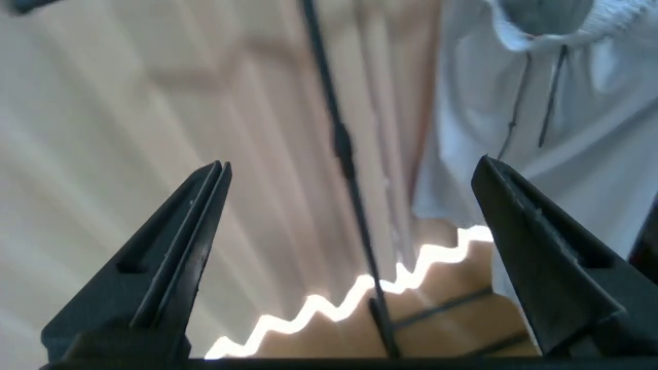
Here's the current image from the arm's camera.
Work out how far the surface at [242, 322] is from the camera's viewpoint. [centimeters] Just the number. 101.6
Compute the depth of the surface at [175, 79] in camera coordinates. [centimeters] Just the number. 55.1
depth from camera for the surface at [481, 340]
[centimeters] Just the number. 98.5
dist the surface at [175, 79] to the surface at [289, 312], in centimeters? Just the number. 77.6
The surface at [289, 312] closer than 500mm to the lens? No
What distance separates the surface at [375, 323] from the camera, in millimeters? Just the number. 1034
